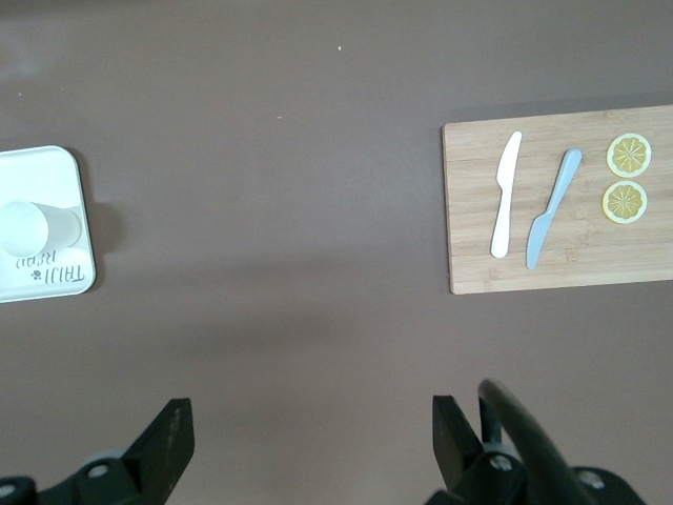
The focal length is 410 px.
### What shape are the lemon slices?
Round

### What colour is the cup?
White

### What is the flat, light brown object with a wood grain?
A cutting board

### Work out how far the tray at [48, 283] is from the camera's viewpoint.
about 61.0 centimetres

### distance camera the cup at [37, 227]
about 53.1 centimetres

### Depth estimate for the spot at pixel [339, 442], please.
about 61.7 centimetres

